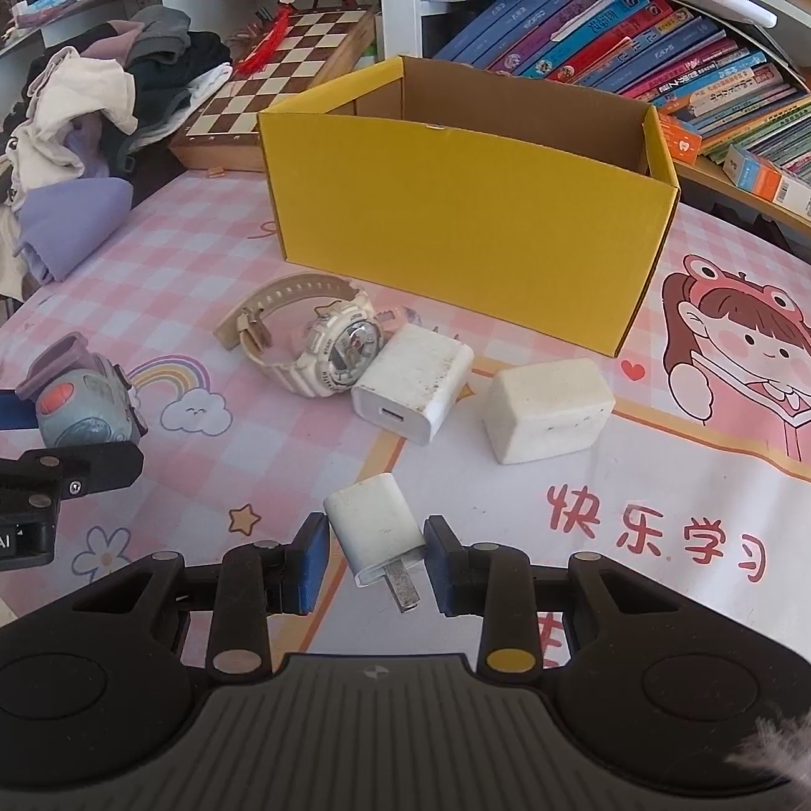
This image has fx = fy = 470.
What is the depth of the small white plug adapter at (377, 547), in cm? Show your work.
Actual size ~ 2.3 cm
Opposite edges: (347, 561), (420, 530)
Size in pixels = sqrt((420 - 347)**2 + (561 - 530)**2) = 79 px
Distance = focal length * actual size / size in pixels = 470 * 2.3 / 79 = 13.7 cm
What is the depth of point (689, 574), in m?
0.175
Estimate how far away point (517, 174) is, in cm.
19.8
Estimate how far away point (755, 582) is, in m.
0.166
